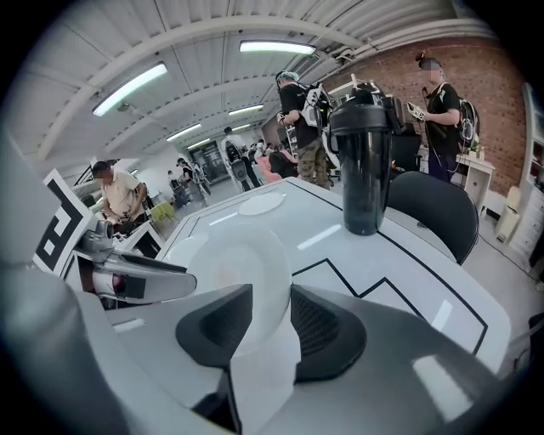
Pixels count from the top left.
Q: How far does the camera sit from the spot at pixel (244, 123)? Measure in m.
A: 4.743 m
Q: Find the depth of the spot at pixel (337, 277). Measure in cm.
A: 14.5 cm
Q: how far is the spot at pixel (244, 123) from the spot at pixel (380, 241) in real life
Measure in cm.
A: 641.5 cm
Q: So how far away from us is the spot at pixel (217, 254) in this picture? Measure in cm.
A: 14.3 cm
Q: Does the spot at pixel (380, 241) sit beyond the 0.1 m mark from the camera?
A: Yes
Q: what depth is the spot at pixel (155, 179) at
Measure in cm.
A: 406.4 cm
